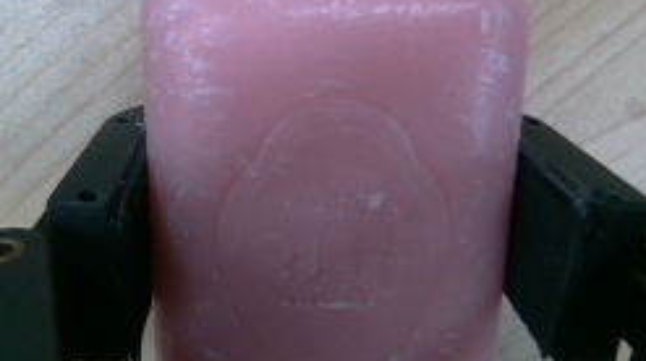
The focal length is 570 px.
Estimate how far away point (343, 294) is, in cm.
7.4
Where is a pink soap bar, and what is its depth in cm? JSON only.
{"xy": [336, 66], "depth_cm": 6.9}
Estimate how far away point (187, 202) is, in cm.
7.4
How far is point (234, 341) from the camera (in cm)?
7.7
